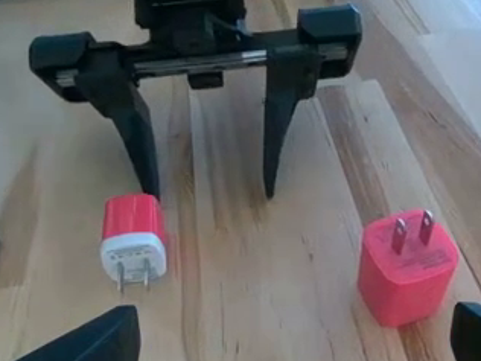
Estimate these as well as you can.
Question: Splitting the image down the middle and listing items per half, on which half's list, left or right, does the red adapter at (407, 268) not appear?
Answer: left

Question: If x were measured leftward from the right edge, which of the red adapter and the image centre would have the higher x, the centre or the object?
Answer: the centre

